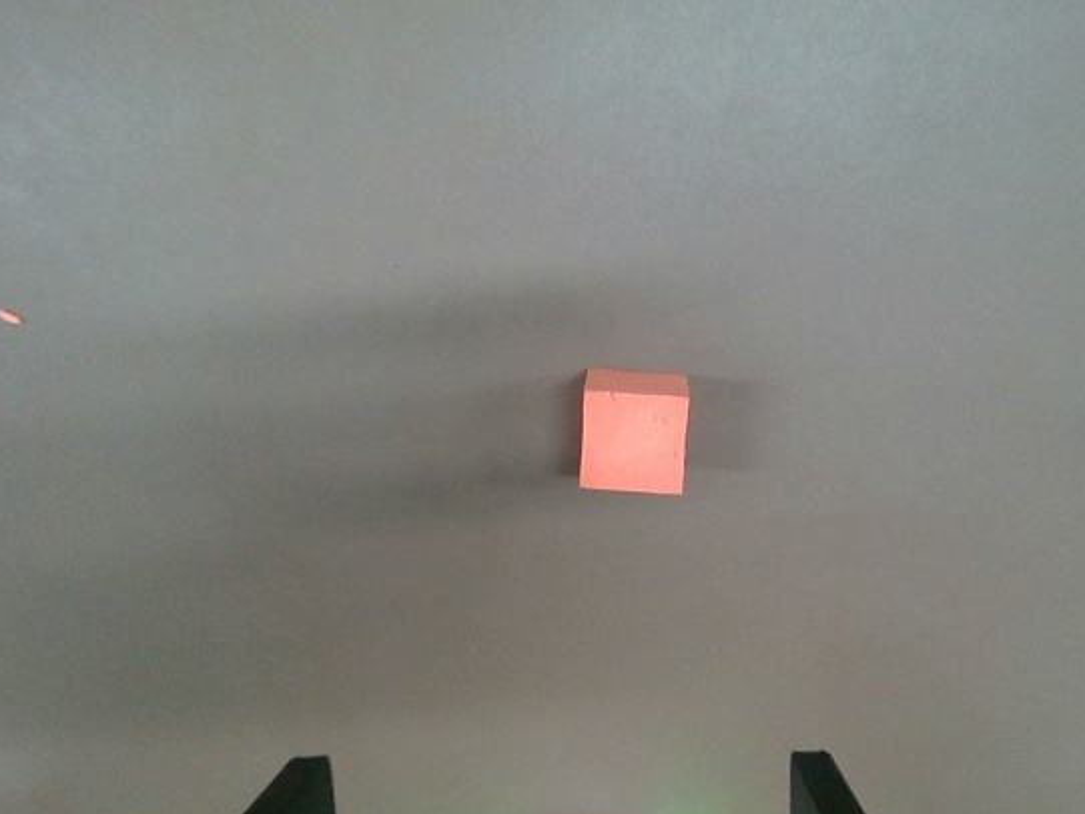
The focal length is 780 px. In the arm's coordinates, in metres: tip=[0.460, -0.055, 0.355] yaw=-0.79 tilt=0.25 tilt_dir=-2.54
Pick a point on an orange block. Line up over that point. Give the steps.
Orange block: pixel (634, 410)
Where the gripper would land: (613, 399)
Gap right in the image: about 0.012 m
Gap up in the image: about -0.006 m
Image right, in the arm's axes = (cos(yaw), sin(yaw)) = (cos(-0.79), sin(-0.79)) = (0.704, -0.710)
Image up, in the arm's axes = (-sin(yaw), cos(yaw)) = (0.710, 0.704)
Move = gap right * image right + gap up * image up = 0.012 * (0.704, -0.710) + (-0.006) * (0.710, 0.704) = (0.004, -0.013) m
Goal = tip + move = (0.460, -0.055) + (0.004, -0.013) = (0.464, -0.068) m
Length of the move = sqrt(0.004^2 + (-0.013)^2) = 0.014 m
Lined up already (within 0.02 m)? 0.014 < 0.02, so yes
